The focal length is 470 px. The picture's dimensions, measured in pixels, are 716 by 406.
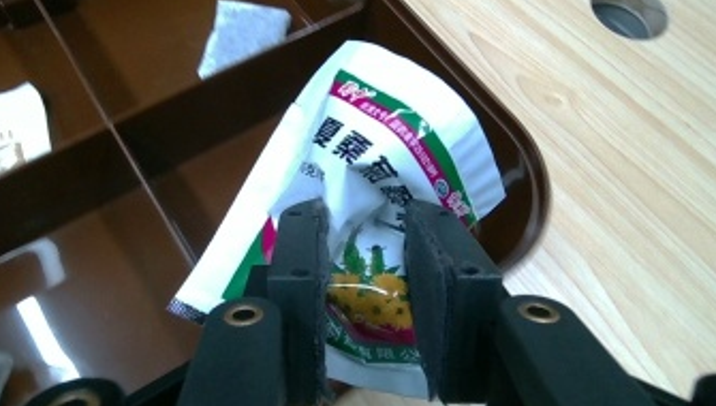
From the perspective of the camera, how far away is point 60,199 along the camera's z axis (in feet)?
0.60

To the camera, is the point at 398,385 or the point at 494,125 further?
the point at 494,125

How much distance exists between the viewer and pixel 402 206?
10.0cm

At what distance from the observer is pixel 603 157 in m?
0.26

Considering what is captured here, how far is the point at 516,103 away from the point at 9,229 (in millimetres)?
252

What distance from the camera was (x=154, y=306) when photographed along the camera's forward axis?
190 millimetres

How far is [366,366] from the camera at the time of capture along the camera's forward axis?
99mm

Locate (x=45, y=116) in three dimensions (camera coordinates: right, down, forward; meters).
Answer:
(-0.148, -0.041, 0.210)

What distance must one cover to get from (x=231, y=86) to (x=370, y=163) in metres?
0.12

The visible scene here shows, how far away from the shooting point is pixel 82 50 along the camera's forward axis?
0.772 feet

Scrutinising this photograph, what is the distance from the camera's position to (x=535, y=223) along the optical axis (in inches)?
6.53

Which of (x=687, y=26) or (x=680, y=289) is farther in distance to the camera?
(x=687, y=26)

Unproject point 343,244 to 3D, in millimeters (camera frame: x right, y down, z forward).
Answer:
(-3, 9, 101)

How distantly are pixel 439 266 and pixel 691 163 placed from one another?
252 millimetres

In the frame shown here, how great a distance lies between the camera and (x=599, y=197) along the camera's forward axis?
0.806 feet

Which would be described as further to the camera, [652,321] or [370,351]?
[652,321]

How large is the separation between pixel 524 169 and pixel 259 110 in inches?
4.77

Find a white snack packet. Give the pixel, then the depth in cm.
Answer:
[360, 176], 9.8 cm
